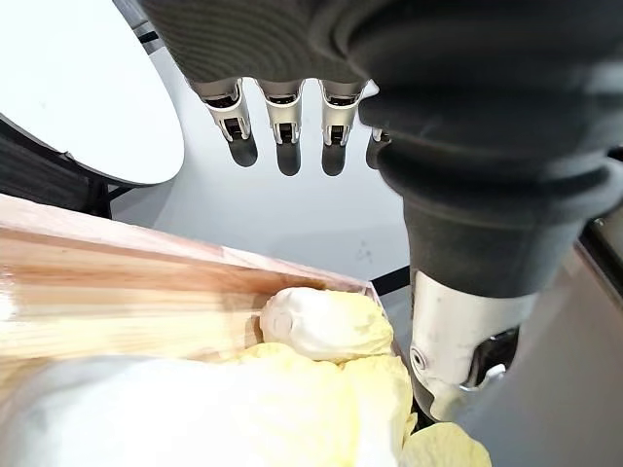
Point (343,117): less than 0.1 meters from camera? -> no
Point (514,277) from point (448,355), distance? Answer in metres. -> approx. 0.037 meters
Which one is farther, camera-wise: point (448,355) or point (514,277)? -> point (448,355)
Would point (413,320) be farther from the viewpoint than point (597,448)? -> no
